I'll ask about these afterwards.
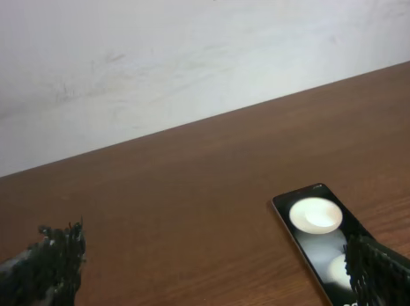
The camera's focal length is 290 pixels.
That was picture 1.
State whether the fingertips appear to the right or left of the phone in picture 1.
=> left
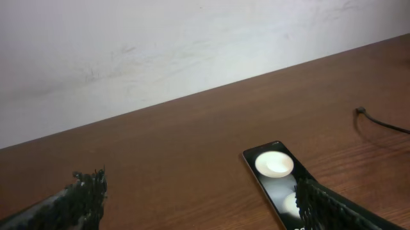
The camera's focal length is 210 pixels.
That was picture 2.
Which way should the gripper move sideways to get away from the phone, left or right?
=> left
